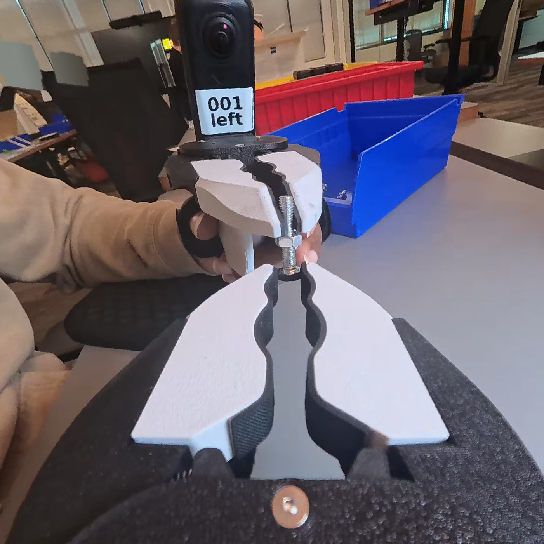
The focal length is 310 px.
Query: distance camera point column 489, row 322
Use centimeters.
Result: 23.1 centimeters
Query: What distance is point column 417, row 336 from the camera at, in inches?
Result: 3.4 inches
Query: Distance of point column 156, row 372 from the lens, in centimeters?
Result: 7.8 centimeters
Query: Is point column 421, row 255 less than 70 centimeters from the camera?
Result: Yes
